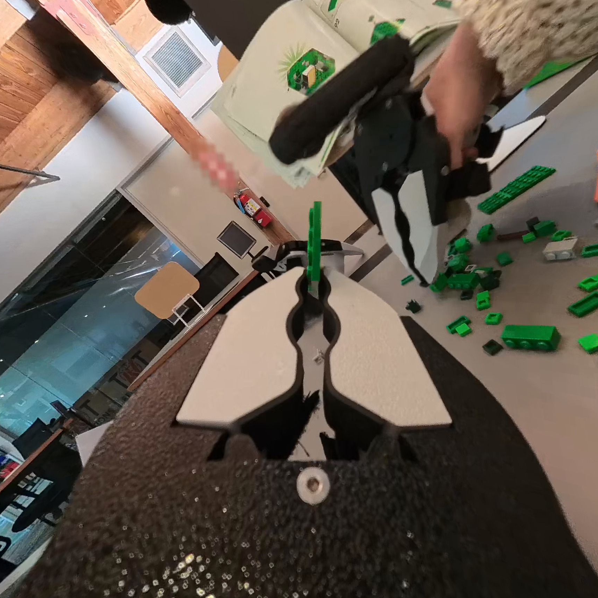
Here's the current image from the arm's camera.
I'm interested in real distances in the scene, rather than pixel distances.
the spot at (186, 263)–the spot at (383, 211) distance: 405cm
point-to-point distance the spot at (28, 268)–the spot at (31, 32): 247cm
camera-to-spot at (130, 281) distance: 394cm
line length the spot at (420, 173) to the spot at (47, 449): 358cm
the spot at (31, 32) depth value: 249cm
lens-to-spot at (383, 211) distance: 25cm
